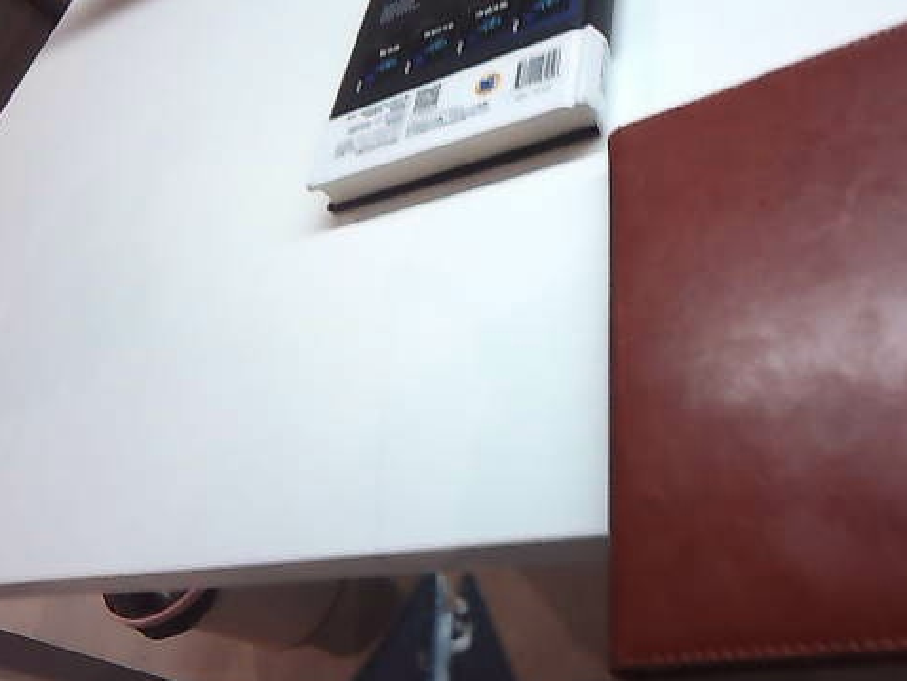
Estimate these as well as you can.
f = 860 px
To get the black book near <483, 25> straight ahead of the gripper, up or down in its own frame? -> Down
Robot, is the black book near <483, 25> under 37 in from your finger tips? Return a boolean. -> True
